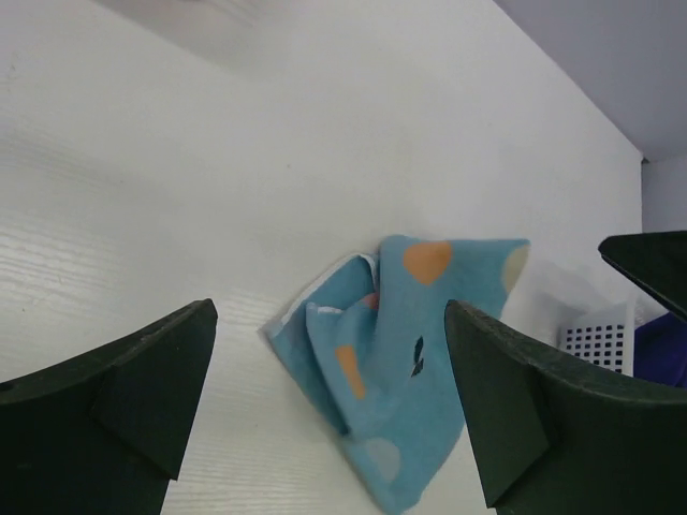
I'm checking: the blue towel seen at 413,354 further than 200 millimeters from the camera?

yes

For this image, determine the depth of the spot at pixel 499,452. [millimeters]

102 millimeters

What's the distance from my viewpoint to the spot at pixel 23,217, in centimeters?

24.4 centimeters

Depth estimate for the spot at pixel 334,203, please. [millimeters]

376 millimeters

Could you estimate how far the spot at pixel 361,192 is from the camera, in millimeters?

395 millimeters

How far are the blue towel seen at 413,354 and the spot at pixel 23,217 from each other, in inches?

11.9 inches

